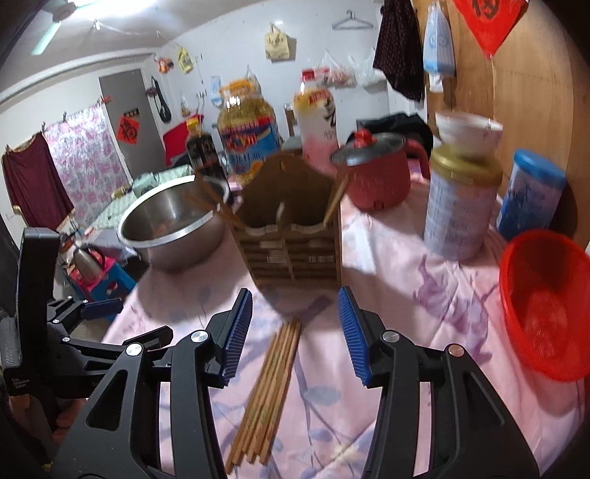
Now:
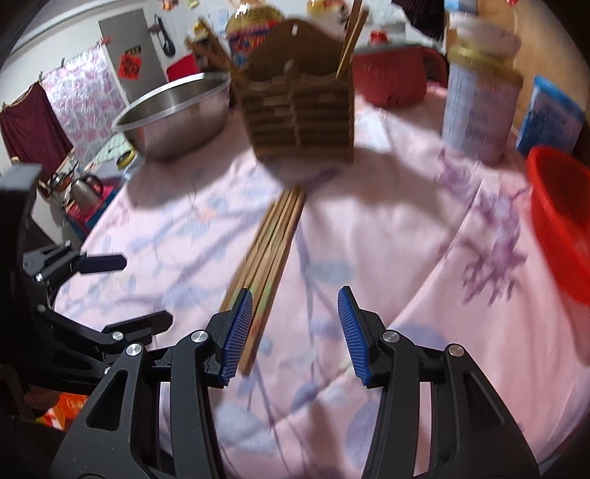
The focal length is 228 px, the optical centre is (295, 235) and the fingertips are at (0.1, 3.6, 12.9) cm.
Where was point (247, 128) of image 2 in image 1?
[246, 263]
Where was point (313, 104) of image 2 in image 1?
[304, 249]
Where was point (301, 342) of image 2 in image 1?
[303, 443]
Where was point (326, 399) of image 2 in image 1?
[322, 477]
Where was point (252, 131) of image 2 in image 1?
[251, 266]
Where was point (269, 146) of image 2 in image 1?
[267, 277]
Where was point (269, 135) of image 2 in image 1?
[266, 270]
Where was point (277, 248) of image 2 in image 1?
[281, 376]
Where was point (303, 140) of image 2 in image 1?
[296, 275]
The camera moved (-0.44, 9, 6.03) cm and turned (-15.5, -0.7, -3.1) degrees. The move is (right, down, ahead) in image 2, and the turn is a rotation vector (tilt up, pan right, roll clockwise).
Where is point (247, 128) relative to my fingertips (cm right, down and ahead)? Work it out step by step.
Same point in image 1: (246, 263)
Lens distortion: too large to triangulate
Depth ≈ 27.6 cm
Right of the camera ≈ -6.4 cm
Down from the camera ≈ -14.4 cm
From the fingertips = (right, down, depth) − fingertips = (-6.4, -14.4, 27.6) − (0.1, 3.6, 12.9) = (-6.5, -18.0, 14.7) cm
If I closed now, would that point be between the fingertips? no
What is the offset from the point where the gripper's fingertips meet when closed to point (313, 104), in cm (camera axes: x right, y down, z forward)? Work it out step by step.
Same point in image 1: (304, 249)
Lens distortion: too large to triangulate
Depth ≈ 23.2 cm
Right of the camera ≈ 2.1 cm
Down from the camera ≈ -15.2 cm
From the fingertips = (right, down, depth) − fingertips = (2.1, -15.2, 23.2) − (0.1, 3.6, 12.9) = (2.0, -18.8, 10.3) cm
If I closed now, would that point be between the fingertips? no
